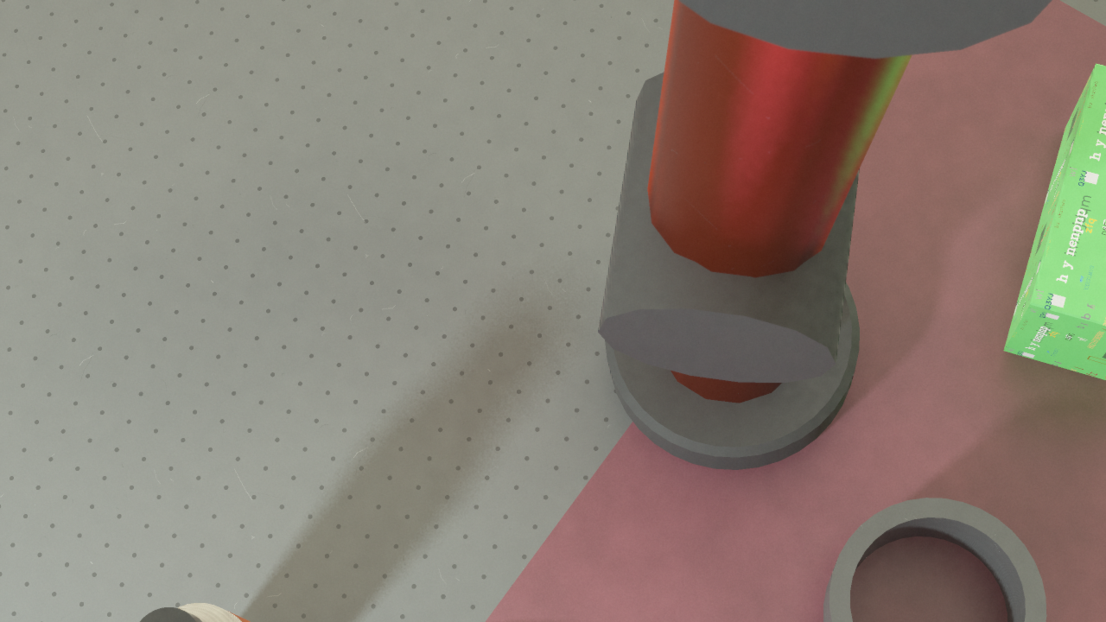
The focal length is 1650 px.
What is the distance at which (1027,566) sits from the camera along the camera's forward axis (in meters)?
0.73

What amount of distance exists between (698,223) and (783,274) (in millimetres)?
53

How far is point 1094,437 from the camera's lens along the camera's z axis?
790mm

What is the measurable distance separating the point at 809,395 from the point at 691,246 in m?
0.20

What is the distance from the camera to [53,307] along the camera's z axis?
865 millimetres

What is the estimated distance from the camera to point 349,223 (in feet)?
2.83

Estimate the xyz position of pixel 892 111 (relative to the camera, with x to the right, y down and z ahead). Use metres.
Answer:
(0.175, -0.103, 0.852)

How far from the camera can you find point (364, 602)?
80.1 centimetres

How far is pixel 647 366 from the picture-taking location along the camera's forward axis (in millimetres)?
786

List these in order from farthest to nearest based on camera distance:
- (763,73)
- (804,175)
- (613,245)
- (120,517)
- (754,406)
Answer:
(120,517) > (754,406) > (613,245) > (804,175) > (763,73)

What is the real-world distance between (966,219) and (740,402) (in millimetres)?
159

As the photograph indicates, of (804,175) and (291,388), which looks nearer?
(804,175)

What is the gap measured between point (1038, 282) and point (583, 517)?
0.24m

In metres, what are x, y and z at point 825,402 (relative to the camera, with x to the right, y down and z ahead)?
(0.128, 0.043, 0.773)

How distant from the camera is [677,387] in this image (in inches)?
30.78

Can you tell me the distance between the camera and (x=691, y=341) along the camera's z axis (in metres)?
0.64

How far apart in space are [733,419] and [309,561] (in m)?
0.22

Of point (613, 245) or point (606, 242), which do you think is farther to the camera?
point (606, 242)

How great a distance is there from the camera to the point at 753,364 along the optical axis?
0.66m

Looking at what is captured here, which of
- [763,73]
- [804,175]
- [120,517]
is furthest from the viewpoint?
[120,517]

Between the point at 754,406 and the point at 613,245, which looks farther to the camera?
the point at 754,406

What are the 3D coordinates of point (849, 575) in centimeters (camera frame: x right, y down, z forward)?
(13.2, 11.8, 73.4)

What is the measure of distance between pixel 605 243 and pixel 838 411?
146 millimetres
